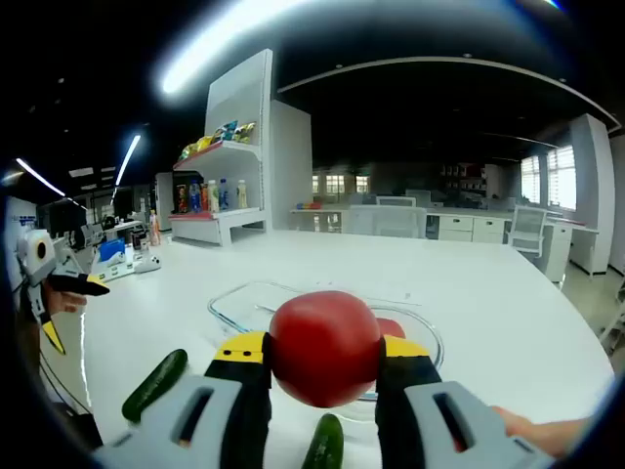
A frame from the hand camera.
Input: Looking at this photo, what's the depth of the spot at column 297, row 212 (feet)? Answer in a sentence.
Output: The spot at column 297, row 212 appears at a camera distance of 9.5 feet.
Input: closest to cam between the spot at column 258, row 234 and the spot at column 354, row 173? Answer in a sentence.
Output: Between the spot at column 258, row 234 and the spot at column 354, row 173, the one more in the foreground is the spot at column 258, row 234.
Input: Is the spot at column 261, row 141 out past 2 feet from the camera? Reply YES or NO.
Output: YES
